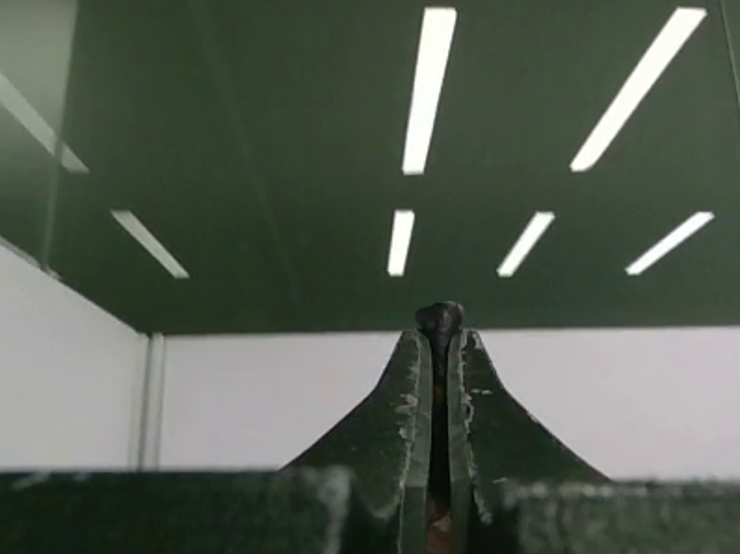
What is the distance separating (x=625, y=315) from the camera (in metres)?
0.99

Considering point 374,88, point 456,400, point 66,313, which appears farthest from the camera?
point 374,88

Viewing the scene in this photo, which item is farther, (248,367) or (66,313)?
(248,367)

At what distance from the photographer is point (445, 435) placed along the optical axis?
0.10m

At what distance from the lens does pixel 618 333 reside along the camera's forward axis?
1013mm

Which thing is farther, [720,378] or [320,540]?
[720,378]

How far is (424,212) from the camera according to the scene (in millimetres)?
925

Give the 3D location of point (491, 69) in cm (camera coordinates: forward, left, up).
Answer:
(87.4, -15.3, 26.0)

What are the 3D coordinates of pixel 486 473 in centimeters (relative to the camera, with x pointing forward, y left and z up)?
(7.9, -1.3, -2.1)

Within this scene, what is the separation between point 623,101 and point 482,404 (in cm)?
85.6

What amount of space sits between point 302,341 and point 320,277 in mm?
104

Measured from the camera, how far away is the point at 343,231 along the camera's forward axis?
93.4 centimetres

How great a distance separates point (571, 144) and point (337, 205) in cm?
30.6

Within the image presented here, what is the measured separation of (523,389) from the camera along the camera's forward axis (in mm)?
977

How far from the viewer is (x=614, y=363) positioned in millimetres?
995

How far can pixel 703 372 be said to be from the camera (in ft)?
3.25

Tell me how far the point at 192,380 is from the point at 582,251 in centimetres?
54.6

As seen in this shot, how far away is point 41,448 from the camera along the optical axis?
0.71 meters

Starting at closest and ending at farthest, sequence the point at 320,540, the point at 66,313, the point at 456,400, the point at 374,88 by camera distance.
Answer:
1. the point at 320,540
2. the point at 456,400
3. the point at 66,313
4. the point at 374,88

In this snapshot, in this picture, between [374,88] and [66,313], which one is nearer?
[66,313]

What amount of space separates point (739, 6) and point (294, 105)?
57.5cm

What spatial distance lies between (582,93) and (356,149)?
292mm

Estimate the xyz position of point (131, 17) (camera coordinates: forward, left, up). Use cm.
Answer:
(90.6, 28.7, 31.8)
